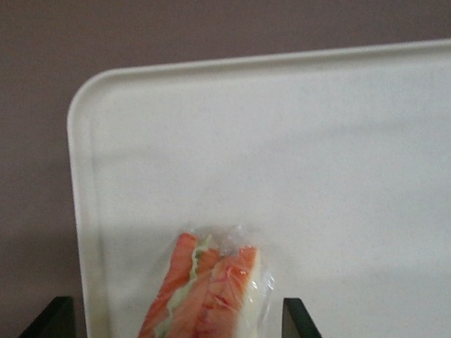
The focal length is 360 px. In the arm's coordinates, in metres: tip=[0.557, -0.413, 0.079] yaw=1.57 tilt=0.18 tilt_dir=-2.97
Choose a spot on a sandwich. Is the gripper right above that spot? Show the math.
Sandwich: at (202, 329)
Where the gripper would land: (187, 288)
Offset right in the picture ≈ 0.008 m
Offset up in the picture ≈ -0.013 m
Picture right, in the arm's axes = (cos(yaw), sin(yaw)) = (cos(1.57), sin(1.57)) = (0.001, 1.000)
Picture up, in the arm's axes = (-sin(yaw), cos(yaw)) = (-1.000, 0.001)
Move = offset right · picture right + offset up · picture up = 0.008 · (0.001, 1.000) + (-0.013) · (-1.000, 0.001) = (0.013, 0.008) m
New position = tip + move = (0.557, -0.413) + (0.013, 0.008) = (0.570, -0.405) m
Length of the move = √(0.013² + 0.008²) = 0.015 m
Lined up (within 0.02 m)? 0.015 < 0.02, so yes
